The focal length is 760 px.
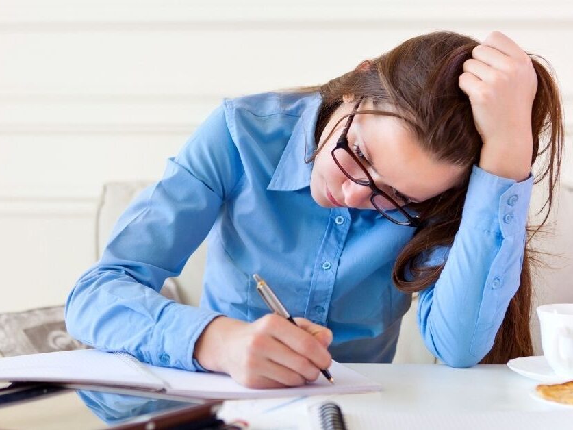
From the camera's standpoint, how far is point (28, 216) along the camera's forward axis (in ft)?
7.46

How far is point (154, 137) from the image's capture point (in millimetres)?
2217

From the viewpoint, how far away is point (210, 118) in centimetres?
124

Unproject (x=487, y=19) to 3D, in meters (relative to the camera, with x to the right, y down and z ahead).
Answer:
(0.55, -0.54, 2.09)

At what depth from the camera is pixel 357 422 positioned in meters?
0.73

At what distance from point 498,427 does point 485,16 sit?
5.19 feet

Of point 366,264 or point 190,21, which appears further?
point 190,21

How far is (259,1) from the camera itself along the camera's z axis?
85.5 inches

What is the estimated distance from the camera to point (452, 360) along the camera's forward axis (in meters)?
1.08

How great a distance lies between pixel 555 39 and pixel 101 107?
50.9 inches

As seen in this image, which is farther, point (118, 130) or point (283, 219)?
point (118, 130)

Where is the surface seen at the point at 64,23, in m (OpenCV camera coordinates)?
(-0.65, -0.56, 2.22)

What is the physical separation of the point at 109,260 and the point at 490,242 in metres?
0.54

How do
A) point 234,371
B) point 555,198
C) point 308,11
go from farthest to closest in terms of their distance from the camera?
point 308,11 > point 555,198 > point 234,371

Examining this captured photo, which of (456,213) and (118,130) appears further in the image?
(118,130)

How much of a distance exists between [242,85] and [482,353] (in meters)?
1.30

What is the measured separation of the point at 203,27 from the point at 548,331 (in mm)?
1508

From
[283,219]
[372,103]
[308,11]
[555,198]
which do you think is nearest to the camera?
[372,103]

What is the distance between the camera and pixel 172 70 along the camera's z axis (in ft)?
7.23

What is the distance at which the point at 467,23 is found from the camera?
210cm

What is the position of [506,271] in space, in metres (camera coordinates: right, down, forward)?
(0.31, 0.08, 1.07)

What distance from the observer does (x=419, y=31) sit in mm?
2131

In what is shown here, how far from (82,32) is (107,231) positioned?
2.30ft
